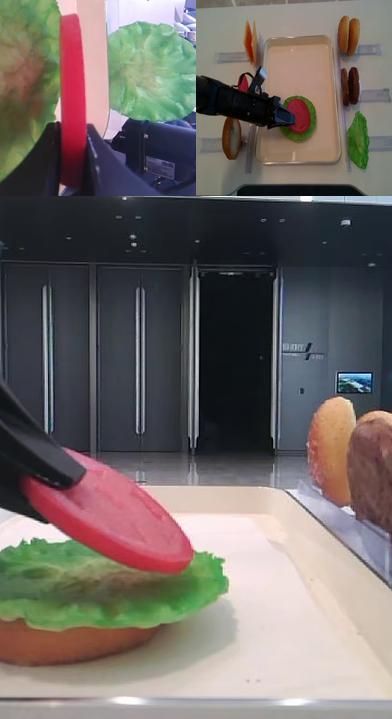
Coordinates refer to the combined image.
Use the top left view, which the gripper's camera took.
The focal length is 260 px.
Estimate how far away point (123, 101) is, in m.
0.305
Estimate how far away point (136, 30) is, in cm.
27.2
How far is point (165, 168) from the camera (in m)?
0.453
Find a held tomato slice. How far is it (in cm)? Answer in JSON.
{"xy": [72, 101], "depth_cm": 9.5}
